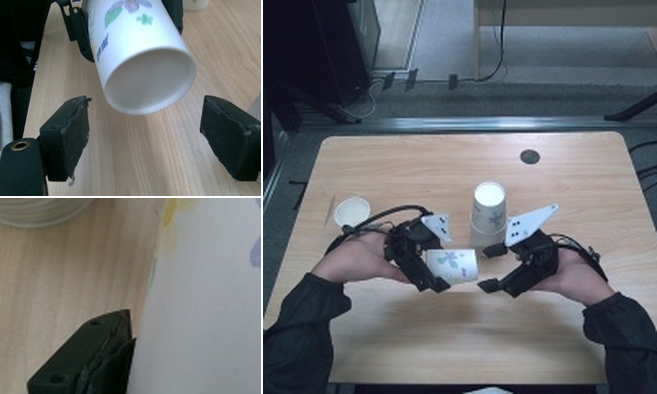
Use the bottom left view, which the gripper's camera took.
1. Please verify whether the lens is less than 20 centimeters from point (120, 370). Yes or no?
Yes.
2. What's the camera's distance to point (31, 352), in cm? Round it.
19
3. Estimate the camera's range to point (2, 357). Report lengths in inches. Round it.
8
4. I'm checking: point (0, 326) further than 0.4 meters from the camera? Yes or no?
No.
